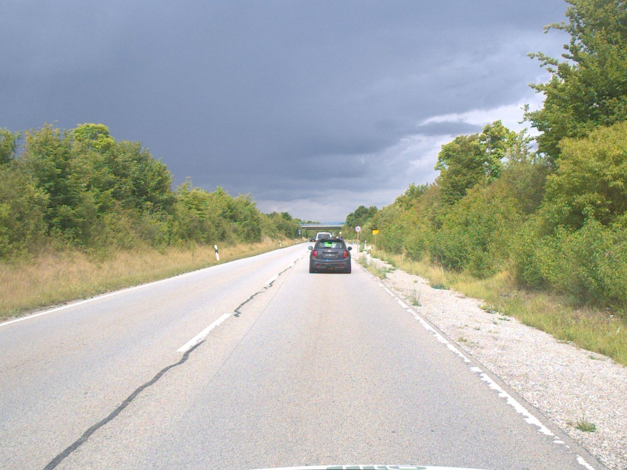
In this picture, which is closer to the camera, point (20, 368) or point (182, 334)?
point (20, 368)

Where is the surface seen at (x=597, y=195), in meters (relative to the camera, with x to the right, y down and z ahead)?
(7.48, -0.99, 16.37)

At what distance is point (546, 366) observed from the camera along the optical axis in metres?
7.92

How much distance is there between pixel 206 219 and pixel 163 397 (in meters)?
48.5

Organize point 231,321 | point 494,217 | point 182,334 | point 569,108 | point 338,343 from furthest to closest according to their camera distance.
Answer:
point 494,217 → point 569,108 → point 231,321 → point 182,334 → point 338,343

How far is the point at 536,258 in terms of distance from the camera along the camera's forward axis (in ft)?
54.0

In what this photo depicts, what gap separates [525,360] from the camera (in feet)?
26.9

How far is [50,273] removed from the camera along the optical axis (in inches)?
876

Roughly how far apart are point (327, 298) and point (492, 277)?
24.7 ft

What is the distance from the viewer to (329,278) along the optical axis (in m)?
23.4

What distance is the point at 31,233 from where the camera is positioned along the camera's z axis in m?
23.0

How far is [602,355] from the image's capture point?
9.48 m

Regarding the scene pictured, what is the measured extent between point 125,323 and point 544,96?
17348mm

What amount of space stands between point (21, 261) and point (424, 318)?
14.0 metres

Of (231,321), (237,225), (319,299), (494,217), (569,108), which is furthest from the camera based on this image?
(237,225)

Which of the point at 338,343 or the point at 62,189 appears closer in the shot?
the point at 338,343

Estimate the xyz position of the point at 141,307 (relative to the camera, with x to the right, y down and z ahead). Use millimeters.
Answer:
(-3669, 1480, 13692)

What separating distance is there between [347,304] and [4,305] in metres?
7.47

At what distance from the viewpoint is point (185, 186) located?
52.9m

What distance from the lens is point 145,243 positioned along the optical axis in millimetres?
37691

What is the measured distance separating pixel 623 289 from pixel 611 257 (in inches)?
52.5

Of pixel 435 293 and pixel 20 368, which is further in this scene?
pixel 435 293

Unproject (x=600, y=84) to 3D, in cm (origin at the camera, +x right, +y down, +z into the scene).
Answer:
(1003, -503, 2161)
